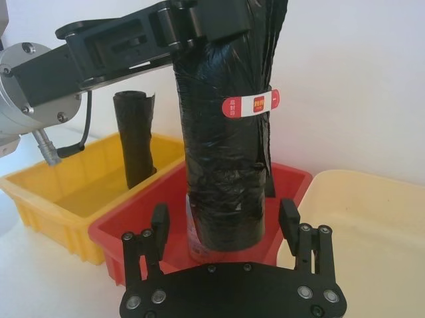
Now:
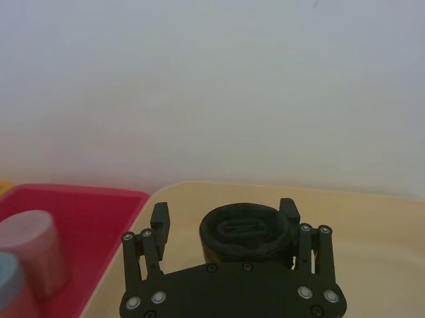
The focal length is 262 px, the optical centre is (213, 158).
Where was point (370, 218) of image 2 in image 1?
out of view
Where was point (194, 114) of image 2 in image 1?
[370, 111]
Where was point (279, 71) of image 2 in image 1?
out of view
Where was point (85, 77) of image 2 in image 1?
[279, 72]
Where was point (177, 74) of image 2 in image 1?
[364, 74]
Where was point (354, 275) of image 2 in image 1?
out of view
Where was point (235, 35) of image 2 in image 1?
out of view
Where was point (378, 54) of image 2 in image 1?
out of view
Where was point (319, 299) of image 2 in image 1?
on the gripper
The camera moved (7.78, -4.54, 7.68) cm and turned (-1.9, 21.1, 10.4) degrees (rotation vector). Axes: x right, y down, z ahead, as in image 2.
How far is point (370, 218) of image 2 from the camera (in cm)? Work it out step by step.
Same point in image 1: out of view, so can't triangulate
Depth by eye: about 29.4 cm
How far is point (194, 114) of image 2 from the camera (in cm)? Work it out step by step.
Same point in image 1: (370, 111)
Lens distortion: small
Without the rotation = (370, 111) rotated by (1.9, -21.1, -10.4) degrees = (250, 92)
Parallax in x = 250 - 194 = 56 px
Pixels from centre = 250 - 213 = 37 px
Depth = (focal length * move right - pixels from centre * move ahead) / parallax = (262 * 7.78 - 37 * 7.68) / 56 = (2038.36 - 284.16) / 56 = 1754.2 / 56 = 31.3 cm
